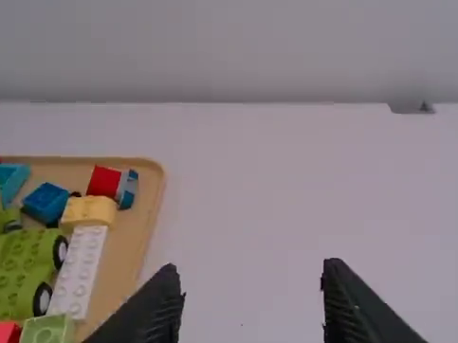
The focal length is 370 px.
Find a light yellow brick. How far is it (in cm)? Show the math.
Location: (88, 212)
Edges: (64, 212), (116, 209)
Size in pixels = sqrt((116 - 64)^2 + (212 - 209)^2) = 52 px
True size ≈ 5.0 cm
Depth = focal length * true size / size in pixels = 370 * 5.0 / 52 = 35.6 cm
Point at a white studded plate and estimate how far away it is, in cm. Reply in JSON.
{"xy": [79, 272], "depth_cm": 32.6}
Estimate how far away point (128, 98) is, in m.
0.59
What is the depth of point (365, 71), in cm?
56.9
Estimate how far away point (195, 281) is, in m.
0.33
